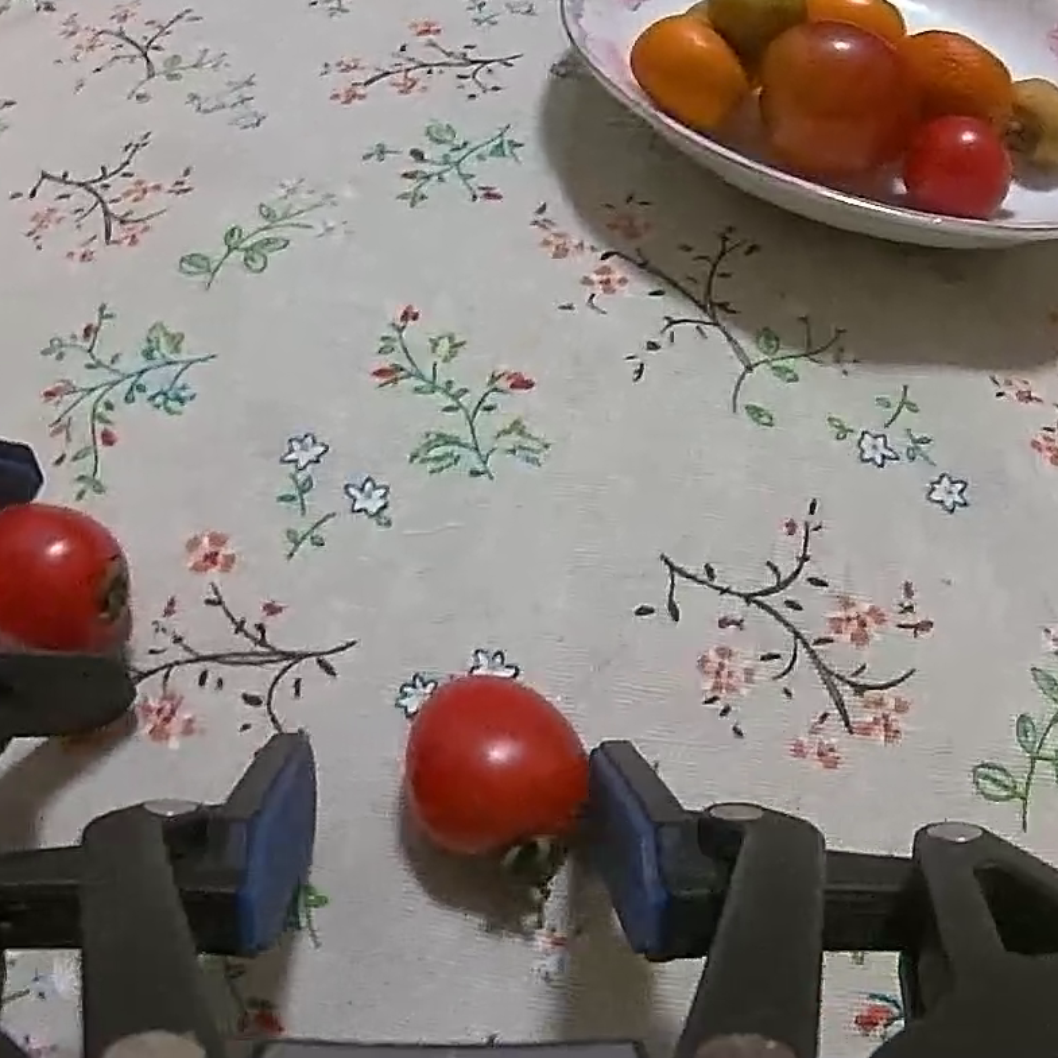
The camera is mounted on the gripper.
Estimate the red tomato located at [493, 758]'s real width, not how big it looks in the image. Answer: 26 millimeters.
Along the viewing direction, how far away is the red tomato located at [493, 758]? Answer: 140 millimeters.
